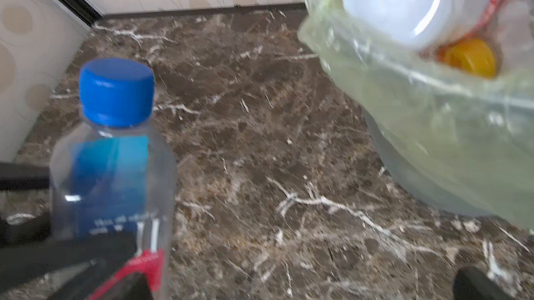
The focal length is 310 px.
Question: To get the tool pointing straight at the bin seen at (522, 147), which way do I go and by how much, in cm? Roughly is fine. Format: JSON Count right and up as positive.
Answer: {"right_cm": 8, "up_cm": 3}

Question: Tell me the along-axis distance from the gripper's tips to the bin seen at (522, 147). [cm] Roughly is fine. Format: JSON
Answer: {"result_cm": 3}

